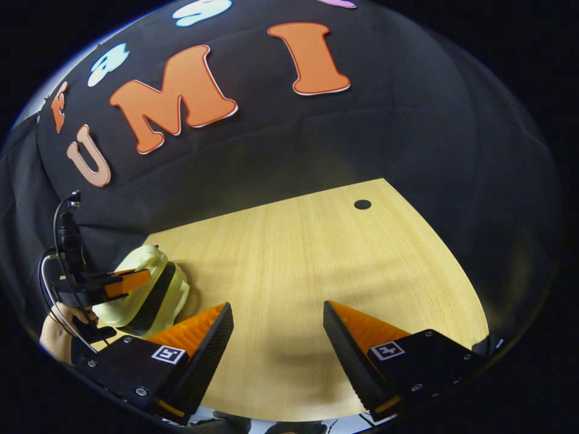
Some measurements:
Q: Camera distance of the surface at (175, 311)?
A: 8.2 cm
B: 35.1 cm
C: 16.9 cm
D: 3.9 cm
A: B
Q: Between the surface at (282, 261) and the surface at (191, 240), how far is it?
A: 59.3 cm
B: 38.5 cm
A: B
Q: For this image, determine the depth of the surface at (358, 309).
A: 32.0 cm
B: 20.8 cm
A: A
